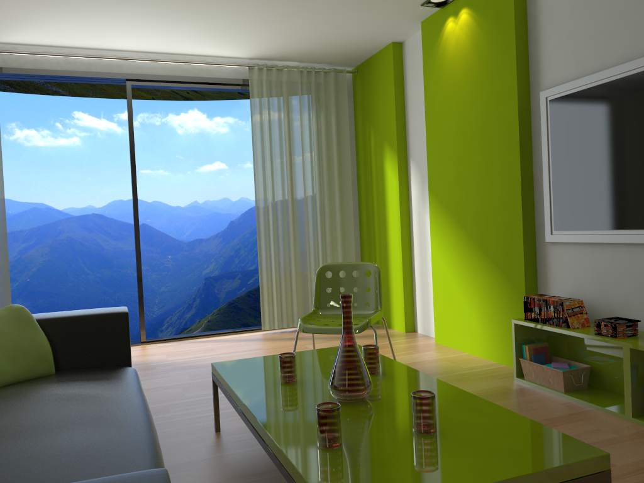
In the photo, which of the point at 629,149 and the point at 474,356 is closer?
the point at 629,149

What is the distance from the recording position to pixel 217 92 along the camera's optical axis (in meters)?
11.4

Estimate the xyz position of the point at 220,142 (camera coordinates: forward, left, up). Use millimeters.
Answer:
(11387, 2074, 2022)

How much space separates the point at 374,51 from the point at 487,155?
1959 mm

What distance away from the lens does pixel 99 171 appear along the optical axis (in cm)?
1072

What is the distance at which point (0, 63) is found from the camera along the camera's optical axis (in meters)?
4.71

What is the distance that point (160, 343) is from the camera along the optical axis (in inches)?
204

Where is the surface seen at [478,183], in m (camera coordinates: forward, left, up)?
(3.97, -1.11, 0.41)

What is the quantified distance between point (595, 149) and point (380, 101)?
253 cm

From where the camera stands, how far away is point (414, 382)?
7.56 feet

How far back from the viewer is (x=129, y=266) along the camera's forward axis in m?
10.9

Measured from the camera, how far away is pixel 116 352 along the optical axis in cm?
286

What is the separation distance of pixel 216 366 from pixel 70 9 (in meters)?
2.87

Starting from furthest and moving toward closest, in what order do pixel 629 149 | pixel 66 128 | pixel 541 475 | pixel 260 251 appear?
pixel 66 128 > pixel 260 251 > pixel 629 149 > pixel 541 475

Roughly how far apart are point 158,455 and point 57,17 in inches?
142

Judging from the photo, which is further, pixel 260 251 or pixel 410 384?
pixel 260 251

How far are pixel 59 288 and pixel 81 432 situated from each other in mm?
9504

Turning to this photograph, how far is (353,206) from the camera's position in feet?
19.3

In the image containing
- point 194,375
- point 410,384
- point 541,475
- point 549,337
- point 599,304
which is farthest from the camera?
point 194,375

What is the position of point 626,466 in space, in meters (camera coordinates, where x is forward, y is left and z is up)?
(2.21, -1.20, -0.89)

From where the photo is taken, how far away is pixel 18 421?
6.43 feet

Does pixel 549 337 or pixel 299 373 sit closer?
pixel 299 373

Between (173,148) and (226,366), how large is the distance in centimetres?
919
